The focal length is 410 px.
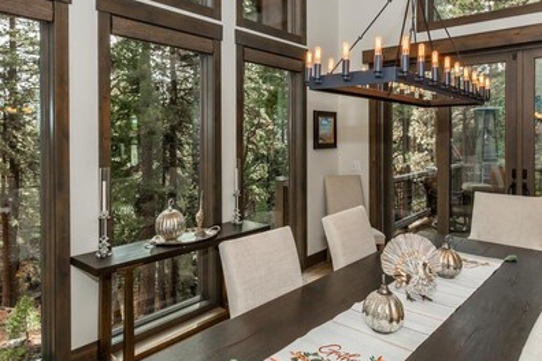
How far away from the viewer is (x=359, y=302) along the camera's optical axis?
195cm

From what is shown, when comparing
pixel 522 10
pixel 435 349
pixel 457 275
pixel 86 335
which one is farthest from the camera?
pixel 522 10

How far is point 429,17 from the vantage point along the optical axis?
168 inches

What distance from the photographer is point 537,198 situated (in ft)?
10.3

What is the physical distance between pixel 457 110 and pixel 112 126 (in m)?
3.47

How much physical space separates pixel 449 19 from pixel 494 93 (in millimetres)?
920

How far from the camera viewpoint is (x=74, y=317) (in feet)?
9.07

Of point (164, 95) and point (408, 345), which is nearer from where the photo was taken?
point (408, 345)

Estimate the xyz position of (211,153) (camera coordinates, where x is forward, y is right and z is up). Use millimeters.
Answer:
(3590, -525, 247)

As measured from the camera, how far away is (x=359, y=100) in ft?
16.4

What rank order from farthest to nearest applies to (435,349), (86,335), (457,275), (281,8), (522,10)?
(281,8) → (522,10) → (86,335) → (457,275) → (435,349)

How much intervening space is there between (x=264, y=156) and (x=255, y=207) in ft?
1.78

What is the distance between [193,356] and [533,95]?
12.9ft

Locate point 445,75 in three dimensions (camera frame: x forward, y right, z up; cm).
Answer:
(217, 96, 58)

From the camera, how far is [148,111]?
3159mm

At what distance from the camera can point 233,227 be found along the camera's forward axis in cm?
356

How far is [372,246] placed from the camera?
9.84 feet

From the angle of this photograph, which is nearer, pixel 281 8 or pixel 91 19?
pixel 91 19

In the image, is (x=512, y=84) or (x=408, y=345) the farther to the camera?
(x=512, y=84)

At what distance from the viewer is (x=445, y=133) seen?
4.37m

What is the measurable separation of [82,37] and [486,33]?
12.0ft

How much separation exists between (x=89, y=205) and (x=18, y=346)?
3.04 feet

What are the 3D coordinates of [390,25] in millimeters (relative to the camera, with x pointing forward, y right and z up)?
(4604, 1409, 1834)
